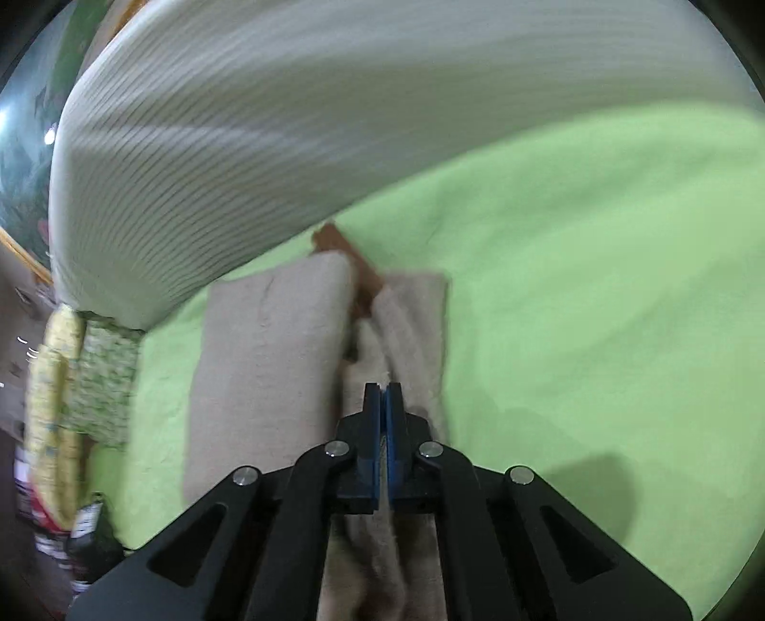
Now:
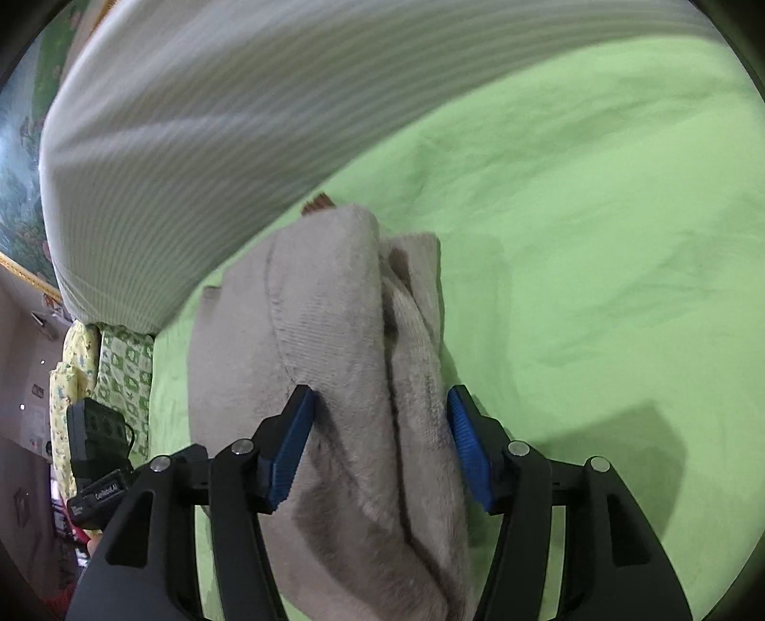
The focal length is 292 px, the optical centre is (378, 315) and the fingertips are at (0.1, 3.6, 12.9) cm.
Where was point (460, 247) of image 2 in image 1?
[467, 287]
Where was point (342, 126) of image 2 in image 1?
[369, 160]
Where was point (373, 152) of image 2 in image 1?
[396, 188]
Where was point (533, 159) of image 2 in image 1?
[542, 213]
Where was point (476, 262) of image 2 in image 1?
[480, 302]
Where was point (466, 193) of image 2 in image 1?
[478, 238]
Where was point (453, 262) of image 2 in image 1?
[460, 300]
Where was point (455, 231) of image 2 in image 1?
[465, 272]
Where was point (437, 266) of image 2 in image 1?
[443, 303]
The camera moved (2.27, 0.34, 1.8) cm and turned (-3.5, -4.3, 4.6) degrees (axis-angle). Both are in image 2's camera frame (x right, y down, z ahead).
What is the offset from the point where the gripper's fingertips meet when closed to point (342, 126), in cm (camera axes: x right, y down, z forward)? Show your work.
Same point in image 1: (369, 160)
Lens distortion: too large to triangulate
Depth by eye ≈ 16.9 cm
Right of the camera ≈ -2.4 cm
Down from the camera ≈ -13.0 cm
Offset = (right, down, depth) − fingertips = (-2.4, -13.0, 16.9) − (0.1, 3.6, 12.9) = (-2.5, -16.6, 4.0) cm
Would closing now pinch that exact spot? no
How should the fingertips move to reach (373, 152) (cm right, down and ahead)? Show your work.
Same point in image 1: (396, 188)
Lens distortion: large, but it has little effect on this depth
Corrected for the turn = (396, 188) rotated by (3.5, 4.3, -4.6) degrees = (408, 163)
Parallax in x = 408 − 373 = 35 px
Pixels from centre = 408 − 378 = 30 px
Depth = (focal length × move right − pixels from centre × move ahead) ÷ parallax = (292 × 2.27 − 30 × 1.8) ÷ 35 = (662.84 − 54) ÷ 35 = 608.84 ÷ 35 = 17.4 cm
Right of the camera ≈ -0.3 cm
Down from the camera ≈ -10.9 cm
Offset = (right, down, depth) − fingertips = (-0.3, -10.9, 17.4) − (0.1, 3.6, 12.9) = (-0.4, -14.5, 4.5) cm
Would closing now pinch that exact spot? no
